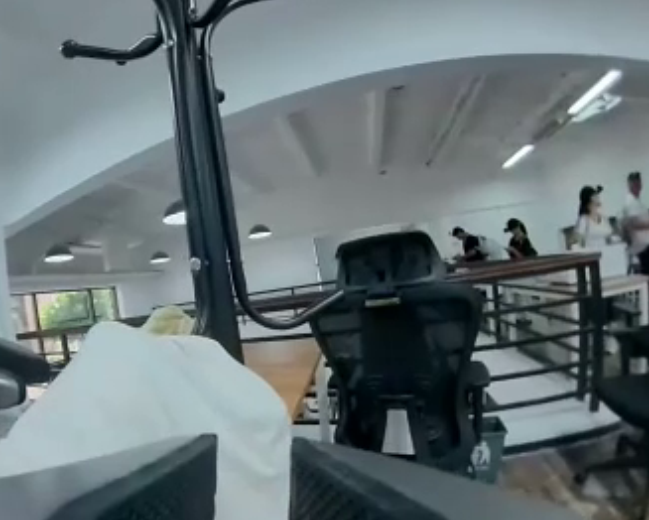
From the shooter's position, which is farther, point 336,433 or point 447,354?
point 336,433

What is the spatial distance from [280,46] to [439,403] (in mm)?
2032

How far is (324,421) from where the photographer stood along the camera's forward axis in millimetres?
1448

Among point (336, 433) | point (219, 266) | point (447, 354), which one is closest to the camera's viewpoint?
point (219, 266)

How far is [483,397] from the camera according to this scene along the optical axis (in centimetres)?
107.9

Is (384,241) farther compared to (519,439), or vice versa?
(519,439)

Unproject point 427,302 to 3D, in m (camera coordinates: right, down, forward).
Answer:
(0.282, 0.111, 0.816)

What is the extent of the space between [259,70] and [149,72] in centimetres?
87.9

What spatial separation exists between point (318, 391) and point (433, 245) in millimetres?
962

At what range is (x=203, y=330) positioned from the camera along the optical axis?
0.243 meters

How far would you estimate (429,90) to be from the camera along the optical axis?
163.05 inches

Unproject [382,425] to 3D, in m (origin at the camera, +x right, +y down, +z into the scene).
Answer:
(0.203, 0.522, 0.891)

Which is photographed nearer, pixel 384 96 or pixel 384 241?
pixel 384 241

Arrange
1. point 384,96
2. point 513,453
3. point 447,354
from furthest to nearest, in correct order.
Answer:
point 384,96
point 513,453
point 447,354

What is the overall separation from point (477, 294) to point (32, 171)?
3470 millimetres

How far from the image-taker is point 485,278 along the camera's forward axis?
1.494 metres

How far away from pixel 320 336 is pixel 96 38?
291.8 cm

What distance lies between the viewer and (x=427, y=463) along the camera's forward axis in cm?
82.6

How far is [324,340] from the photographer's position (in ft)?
3.154

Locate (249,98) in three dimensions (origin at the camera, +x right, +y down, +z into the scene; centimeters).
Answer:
(-41.6, -99.2, 169.0)

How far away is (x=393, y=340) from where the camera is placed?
0.872m

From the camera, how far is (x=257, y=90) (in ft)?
5.533

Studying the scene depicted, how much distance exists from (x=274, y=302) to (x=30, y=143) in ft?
9.582
